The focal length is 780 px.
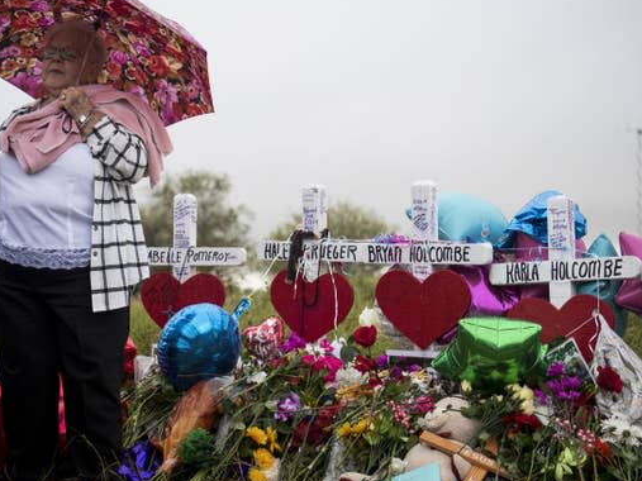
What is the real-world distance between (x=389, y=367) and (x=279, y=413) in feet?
2.48

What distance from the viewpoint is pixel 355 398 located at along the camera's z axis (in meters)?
3.83

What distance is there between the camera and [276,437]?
3.77 m

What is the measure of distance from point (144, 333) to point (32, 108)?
12.2ft

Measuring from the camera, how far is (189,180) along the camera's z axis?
21701mm

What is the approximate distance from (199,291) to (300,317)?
2.43 feet

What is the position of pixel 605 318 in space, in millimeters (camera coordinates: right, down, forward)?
(1452, 397, 3978)

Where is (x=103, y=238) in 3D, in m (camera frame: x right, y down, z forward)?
(-0.95, -0.01, 3.38)

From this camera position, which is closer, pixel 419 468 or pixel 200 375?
pixel 419 468

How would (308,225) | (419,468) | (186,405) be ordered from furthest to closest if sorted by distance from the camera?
(308,225) > (186,405) > (419,468)

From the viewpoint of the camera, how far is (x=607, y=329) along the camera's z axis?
371cm

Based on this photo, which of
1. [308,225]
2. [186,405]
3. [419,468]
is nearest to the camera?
[419,468]

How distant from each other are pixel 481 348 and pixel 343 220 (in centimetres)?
1808

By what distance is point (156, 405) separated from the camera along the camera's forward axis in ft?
13.9

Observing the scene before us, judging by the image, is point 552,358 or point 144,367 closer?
point 552,358

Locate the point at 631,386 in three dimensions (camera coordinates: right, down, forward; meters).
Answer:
(1.39, 0.66, 3.51)

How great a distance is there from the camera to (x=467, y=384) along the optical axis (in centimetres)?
347

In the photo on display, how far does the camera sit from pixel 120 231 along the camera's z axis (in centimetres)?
344

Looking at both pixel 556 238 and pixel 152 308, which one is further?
pixel 152 308

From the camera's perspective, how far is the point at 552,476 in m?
3.19

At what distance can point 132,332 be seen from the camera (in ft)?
23.0

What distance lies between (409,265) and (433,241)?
7.6 inches

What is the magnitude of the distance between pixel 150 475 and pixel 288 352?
3.12ft
